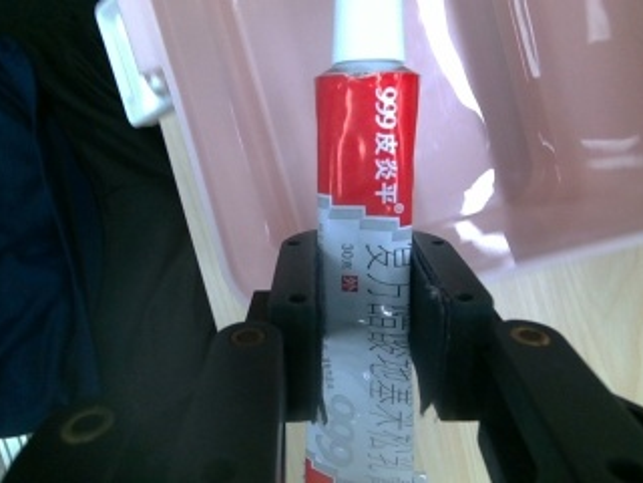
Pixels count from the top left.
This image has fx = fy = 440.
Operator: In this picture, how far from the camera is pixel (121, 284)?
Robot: 34.4 cm.
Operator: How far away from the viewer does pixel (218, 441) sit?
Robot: 5.1 cm.
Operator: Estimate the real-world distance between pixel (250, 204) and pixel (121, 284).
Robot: 14.6 cm.
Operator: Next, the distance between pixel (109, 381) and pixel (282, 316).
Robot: 33.3 cm.
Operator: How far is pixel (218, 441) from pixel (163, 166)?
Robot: 32.8 cm.
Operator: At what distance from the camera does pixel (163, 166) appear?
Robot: 34.8 cm.
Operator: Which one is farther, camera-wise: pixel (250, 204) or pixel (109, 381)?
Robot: Pixel (109, 381).
